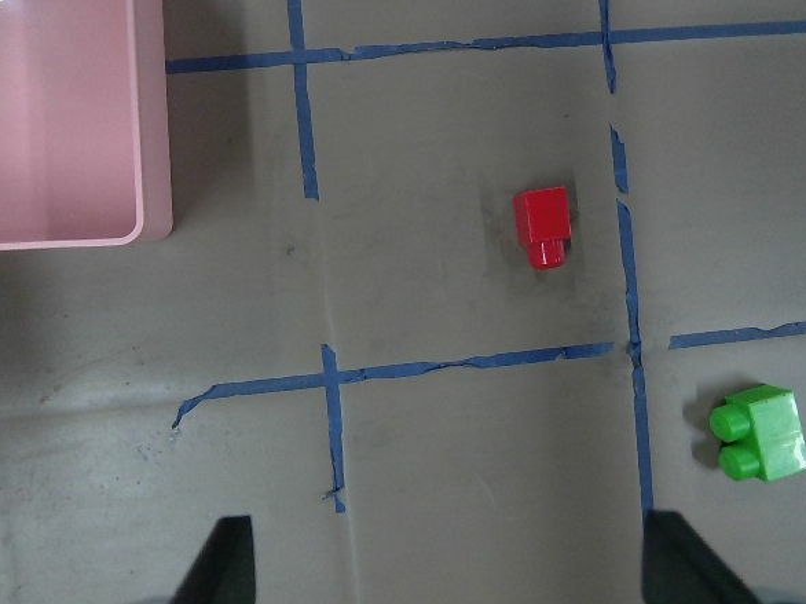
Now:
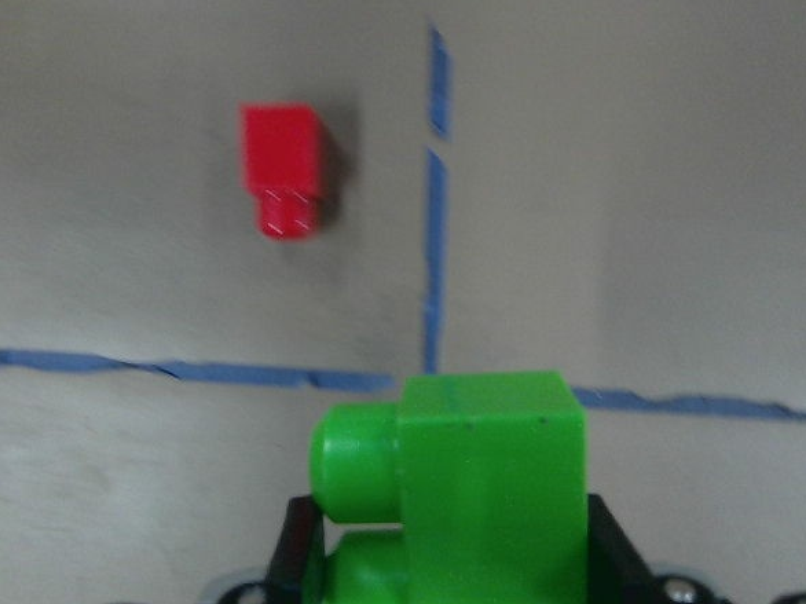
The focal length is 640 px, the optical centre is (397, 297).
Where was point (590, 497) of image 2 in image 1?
on the gripper
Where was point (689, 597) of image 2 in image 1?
on the gripper
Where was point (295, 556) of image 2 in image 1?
on the gripper
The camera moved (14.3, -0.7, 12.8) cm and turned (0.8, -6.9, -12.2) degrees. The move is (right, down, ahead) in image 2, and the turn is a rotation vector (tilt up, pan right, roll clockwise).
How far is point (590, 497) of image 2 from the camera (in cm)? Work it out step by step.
Same point in image 1: it moves with the camera, so can't triangulate
Depth ~ 15.0 cm
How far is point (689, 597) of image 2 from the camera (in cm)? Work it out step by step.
Same point in image 1: it moves with the camera, so can't triangulate
Depth ~ 10.7 cm
